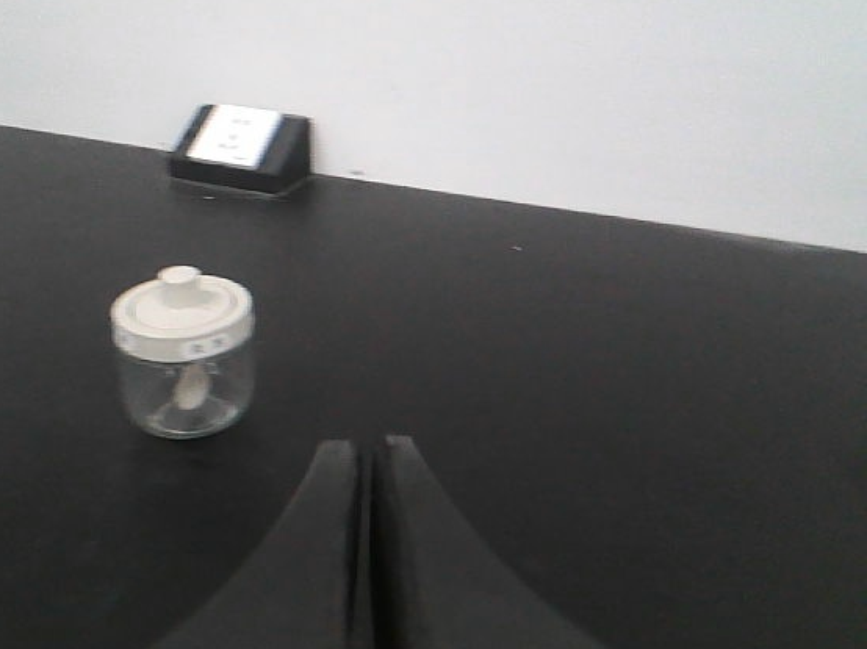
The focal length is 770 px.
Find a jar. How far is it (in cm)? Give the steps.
Location: (183, 324)
Endpoints: (180, 266), (185, 436)
Span in the image = √((185 - 180)² + (436 - 266)²) = 170 px
Real span ≈ 10.2 cm
Distance = focal length · real span / span in the image = 770 · 10.2 / 170 = 46.2 cm
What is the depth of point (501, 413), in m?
0.50
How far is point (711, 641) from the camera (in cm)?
35.2
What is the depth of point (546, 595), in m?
0.37
